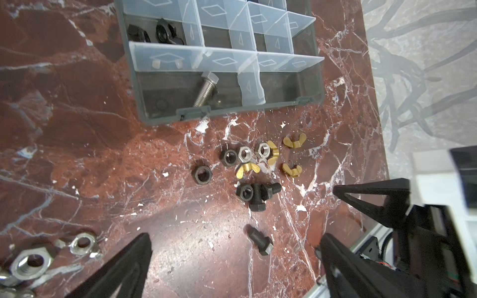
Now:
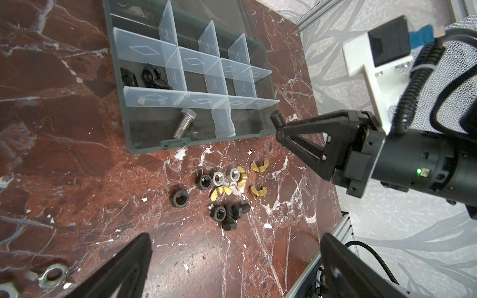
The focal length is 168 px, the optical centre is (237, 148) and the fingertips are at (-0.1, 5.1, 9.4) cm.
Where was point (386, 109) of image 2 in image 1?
out of view
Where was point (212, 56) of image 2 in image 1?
[237, 1]
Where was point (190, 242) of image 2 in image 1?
[214, 220]
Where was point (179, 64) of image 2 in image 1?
[196, 13]
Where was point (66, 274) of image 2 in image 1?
[94, 244]
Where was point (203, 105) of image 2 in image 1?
[227, 68]
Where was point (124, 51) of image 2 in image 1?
[133, 3]
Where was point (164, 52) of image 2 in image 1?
[180, 1]
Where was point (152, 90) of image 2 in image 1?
[163, 46]
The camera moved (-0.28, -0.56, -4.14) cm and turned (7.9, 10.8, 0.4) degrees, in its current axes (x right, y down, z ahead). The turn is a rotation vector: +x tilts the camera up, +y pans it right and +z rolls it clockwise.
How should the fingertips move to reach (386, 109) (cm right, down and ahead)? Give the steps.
In image 1: out of view, so can't triangulate
Depth ~ 15.5 cm
Right of the camera ~ 13.8 cm
Down from the camera ~ -3.4 cm
From the fingertips = (right, down, depth) - fingertips = (13.8, -3.4, 15.5) - (-0.1, 5.1, 9.4) = (13.9, -8.5, 6.1) cm
Would the fingertips close on that exact spot? no
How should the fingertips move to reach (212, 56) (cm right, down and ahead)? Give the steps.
In image 1: (237, 1)
Lens distortion: small
Corrected for the turn = (237, 1) rotated by (-7.9, -10.8, -0.4) degrees = (206, 36)
Shift in y = 36 - 56 = -20 px
Pixels from centre = 36 - 148 = -112 px
Depth = (focal length * move down - pixels from centre * move ahead) / shift = (168 * (-0.56) - (-112) * (-4.14)) / (-20) = (-94.08 - 463.68) / (-20) = -557.76 / (-20) = 27.9 cm
Right of the camera ~ -4.1 cm
Down from the camera ~ -14.3 cm
From the fingertips = (right, down, depth) - fingertips = (-4.1, -14.3, 27.9) - (-0.1, 5.1, 9.4) = (-4.0, -19.4, 18.5) cm
Would the fingertips close on that exact spot? no
